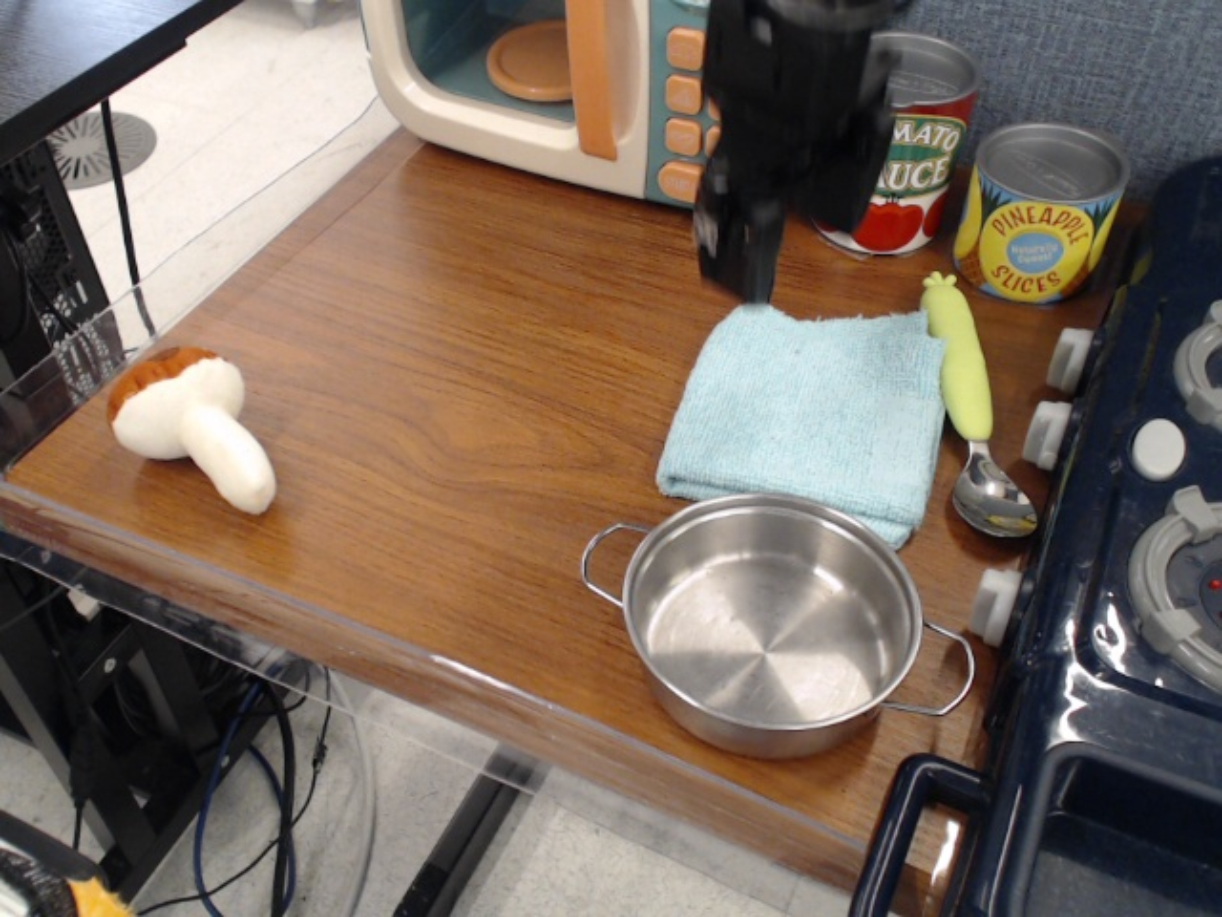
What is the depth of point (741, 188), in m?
0.384
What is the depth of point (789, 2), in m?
0.352
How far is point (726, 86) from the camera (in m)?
0.392
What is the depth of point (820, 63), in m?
0.360
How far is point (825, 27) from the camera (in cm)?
34.7
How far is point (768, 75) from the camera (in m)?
0.376
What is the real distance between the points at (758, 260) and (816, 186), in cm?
7.1
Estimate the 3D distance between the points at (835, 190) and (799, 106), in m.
0.071
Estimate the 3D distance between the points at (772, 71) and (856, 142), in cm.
6.0
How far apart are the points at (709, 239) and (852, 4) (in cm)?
8.5
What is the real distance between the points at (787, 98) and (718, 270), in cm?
6.9
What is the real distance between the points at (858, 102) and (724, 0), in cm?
6.0
